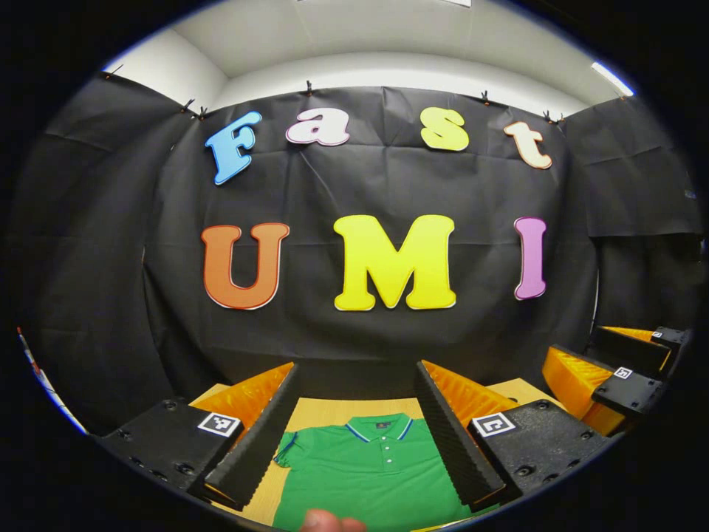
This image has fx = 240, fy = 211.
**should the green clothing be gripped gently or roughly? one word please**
gently

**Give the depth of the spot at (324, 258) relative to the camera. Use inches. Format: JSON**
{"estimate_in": 15.3}

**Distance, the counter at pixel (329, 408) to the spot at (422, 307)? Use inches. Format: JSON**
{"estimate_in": 10.2}

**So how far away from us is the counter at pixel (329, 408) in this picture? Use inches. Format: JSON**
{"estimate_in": 13.2}

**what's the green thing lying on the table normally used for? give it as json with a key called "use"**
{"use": "wearing on the upper body as clothing"}

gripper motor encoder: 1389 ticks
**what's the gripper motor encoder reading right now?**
the gripper motor encoder reads 1389 ticks.

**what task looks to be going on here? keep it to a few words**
probably folding a shirt

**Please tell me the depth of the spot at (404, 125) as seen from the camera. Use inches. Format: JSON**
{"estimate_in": 15.6}

